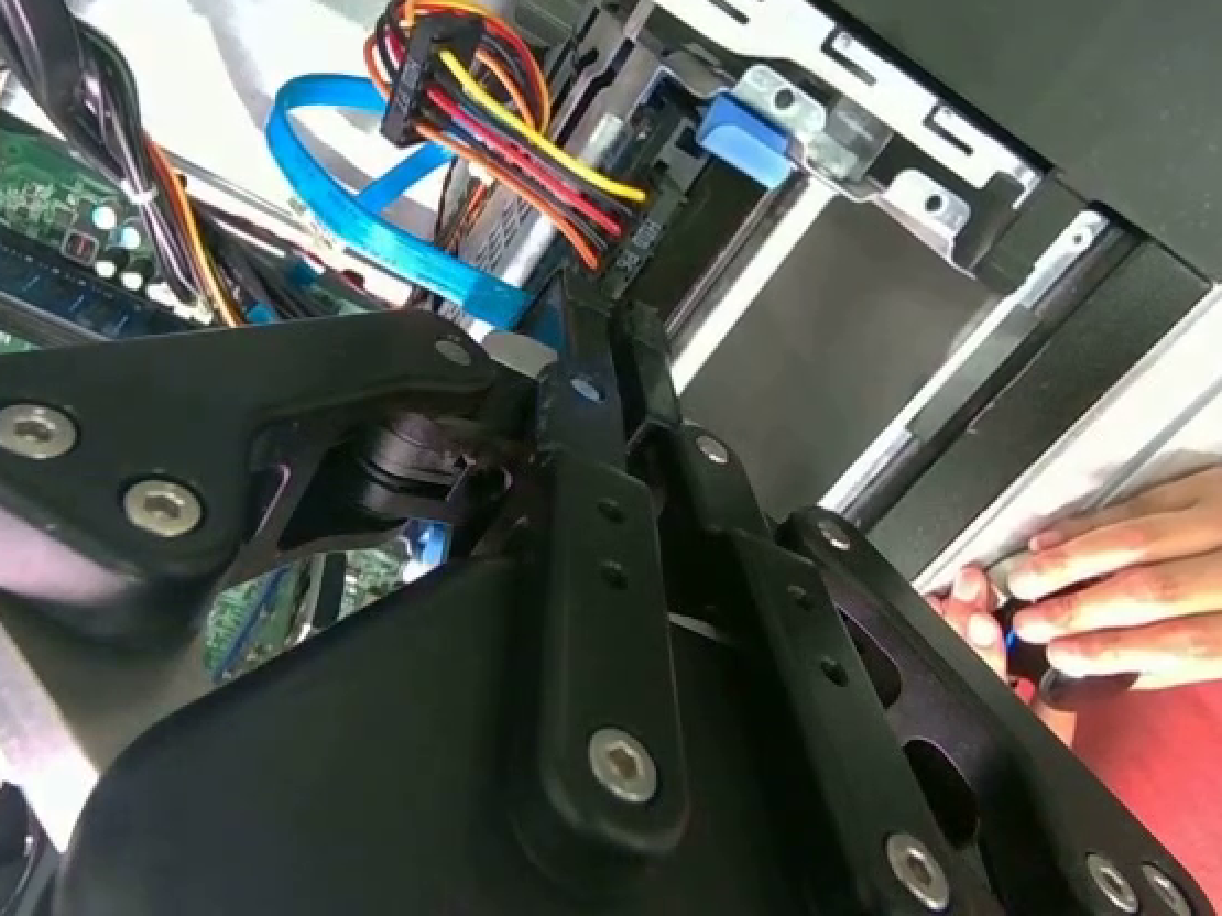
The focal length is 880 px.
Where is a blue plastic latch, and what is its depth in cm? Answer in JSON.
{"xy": [738, 135], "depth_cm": 14.9}
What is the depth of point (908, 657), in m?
0.11
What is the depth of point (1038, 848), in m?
0.08
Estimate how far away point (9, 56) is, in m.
0.20
